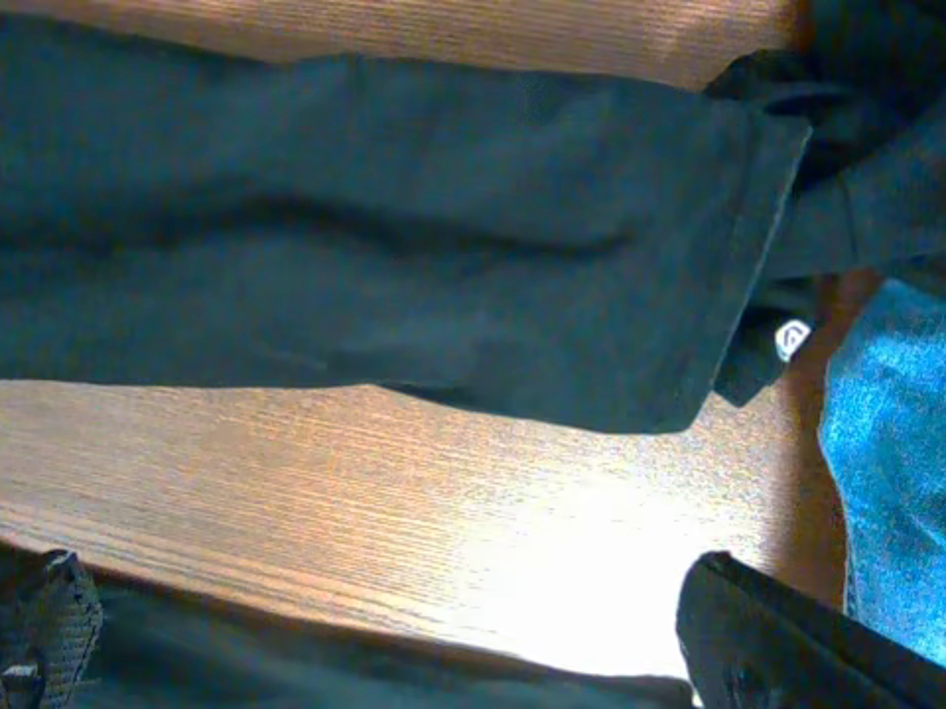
Which half of the picture (right or left) would you mask so that the small white logo at x=795, y=331 disappears?
Answer: right
To set a sponge in the opposite half of the image from the part of the jeans at x=923, y=404, should the robot put it in the left or right half?
Answer: left
